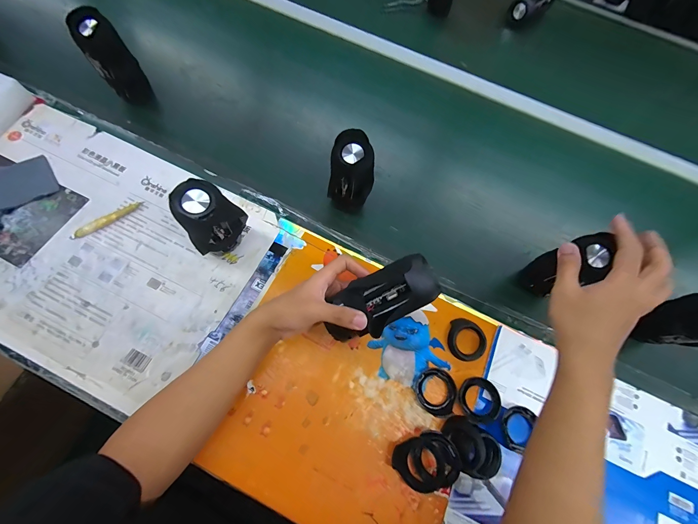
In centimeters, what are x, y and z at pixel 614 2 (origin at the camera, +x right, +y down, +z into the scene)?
(81.9, -80.2, 93.5)

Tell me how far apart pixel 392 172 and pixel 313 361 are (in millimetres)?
404

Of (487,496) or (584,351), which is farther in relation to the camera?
(487,496)

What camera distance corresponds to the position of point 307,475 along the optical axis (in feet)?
1.342

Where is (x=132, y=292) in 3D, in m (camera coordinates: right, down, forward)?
(-0.340, 0.048, 0.475)

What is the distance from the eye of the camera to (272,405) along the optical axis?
0.435 metres

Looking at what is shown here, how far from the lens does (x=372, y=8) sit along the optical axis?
0.862m

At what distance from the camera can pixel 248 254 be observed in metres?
0.518

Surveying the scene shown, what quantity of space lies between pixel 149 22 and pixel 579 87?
5.211 ft

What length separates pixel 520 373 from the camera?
483mm

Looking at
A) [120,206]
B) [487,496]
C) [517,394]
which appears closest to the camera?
[487,496]

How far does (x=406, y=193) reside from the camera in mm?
626

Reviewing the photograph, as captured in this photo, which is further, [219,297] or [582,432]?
[219,297]

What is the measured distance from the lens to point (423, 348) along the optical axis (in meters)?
0.483

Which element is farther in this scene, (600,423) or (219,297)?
(219,297)

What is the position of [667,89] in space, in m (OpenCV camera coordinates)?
(1.187, -0.641, 1.130)

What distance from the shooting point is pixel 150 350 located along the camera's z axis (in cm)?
44.7

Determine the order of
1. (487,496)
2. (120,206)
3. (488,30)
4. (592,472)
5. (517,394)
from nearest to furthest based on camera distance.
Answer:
(592,472) < (487,496) < (517,394) < (120,206) < (488,30)

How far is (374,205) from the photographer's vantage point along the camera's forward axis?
2.053 ft

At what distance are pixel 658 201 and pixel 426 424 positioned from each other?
3.102 feet

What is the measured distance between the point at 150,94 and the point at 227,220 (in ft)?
1.369

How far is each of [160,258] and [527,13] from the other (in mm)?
1109

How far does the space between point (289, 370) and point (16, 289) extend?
1.438 ft
